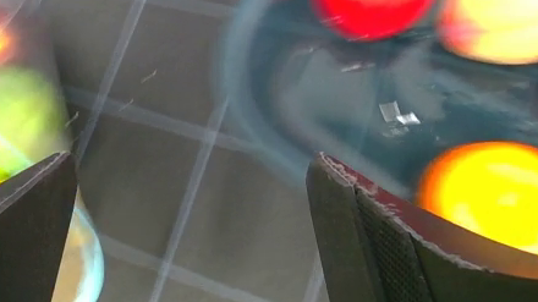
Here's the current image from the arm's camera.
<question>If pixel rows were numbered from the bottom of the photo upward, which of the green fruit near (5, 122) or the orange near (508, 191) would sit on a lower-numbered row?</question>
<answer>The orange</answer>
<question>Could a small rightward step, from the camera's view, help line the gripper up with the orange near (508, 191)?</question>
<answer>Yes</answer>
<question>If you cropped inward from the right edge of this photo, which would be cut off first, the orange near (508, 191) or the green fruit near (5, 122)?</question>
<answer>The orange</answer>
